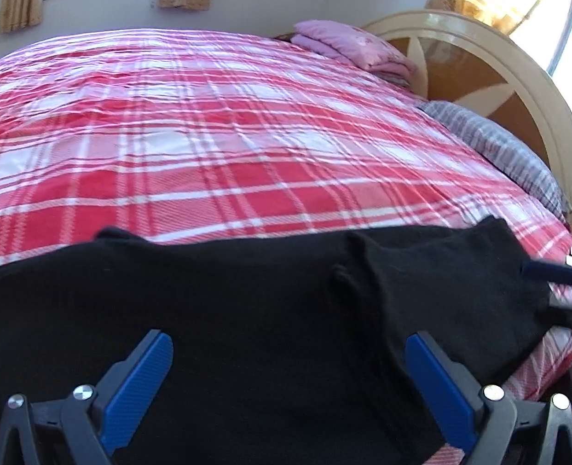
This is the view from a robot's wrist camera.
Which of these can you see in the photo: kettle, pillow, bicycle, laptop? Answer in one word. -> Pillow
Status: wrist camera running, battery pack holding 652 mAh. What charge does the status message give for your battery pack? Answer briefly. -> 652 mAh
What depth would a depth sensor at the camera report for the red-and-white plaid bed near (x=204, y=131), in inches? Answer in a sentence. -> The distance from the camera to the red-and-white plaid bed near (x=204, y=131) is 10.2 inches.
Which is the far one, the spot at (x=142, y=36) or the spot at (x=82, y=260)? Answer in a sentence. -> Of the spot at (x=142, y=36) and the spot at (x=82, y=260), the one farther from the camera is the spot at (x=142, y=36).
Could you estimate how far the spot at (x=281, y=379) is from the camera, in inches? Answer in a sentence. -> The spot at (x=281, y=379) has a depth from the camera of 4.4 inches.
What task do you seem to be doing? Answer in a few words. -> Handling black fabric, perhaps folding it.
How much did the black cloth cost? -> Can't tell from the photo.
